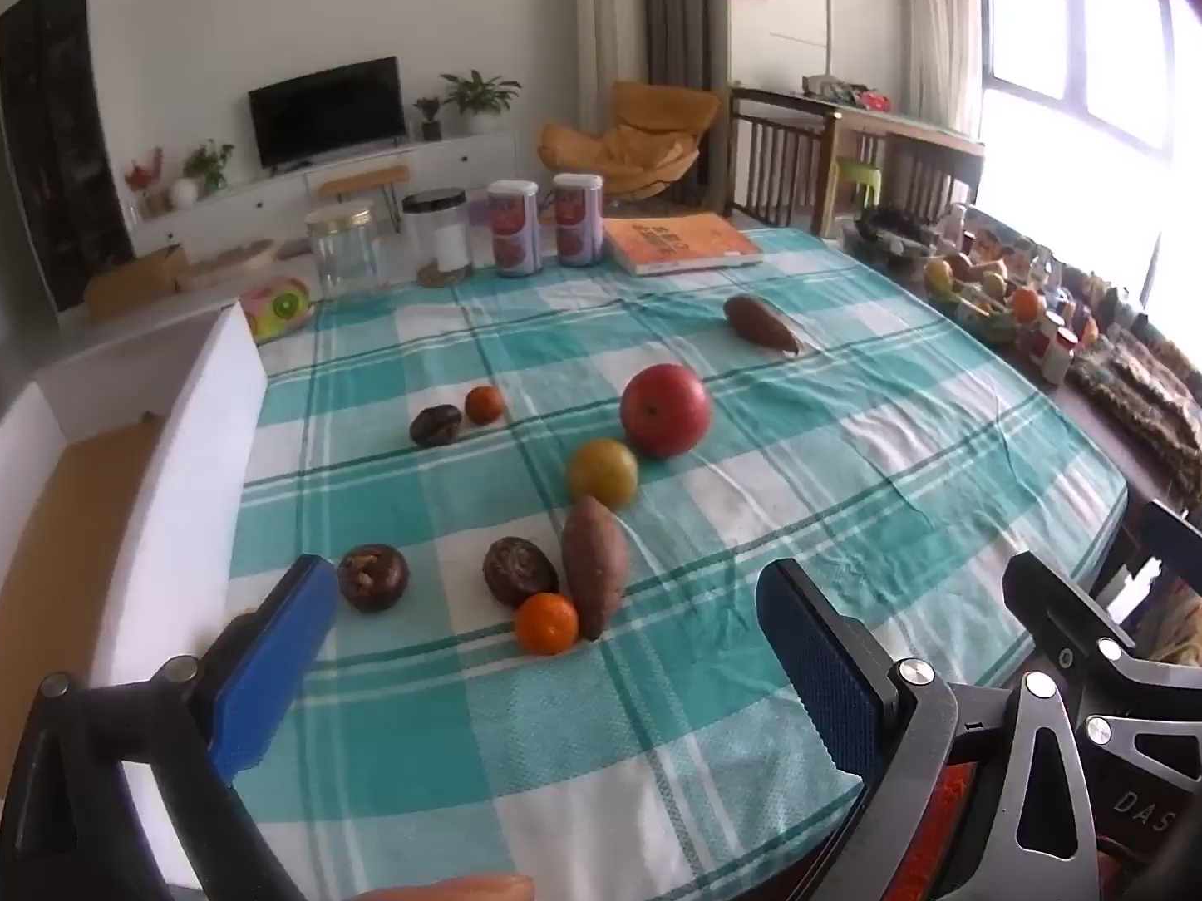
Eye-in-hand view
If a detector's box slid from the dark chestnut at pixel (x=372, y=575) onto the red apple by mistake, did it slide left or right?
Answer: right
Pushing the dark chestnut from its left side in the image, would it travel toward the middle or the edge of the photo?
Answer: the middle
Rotate this image 180 degrees: would the red apple then appear lower than the dark chestnut?
Answer: yes
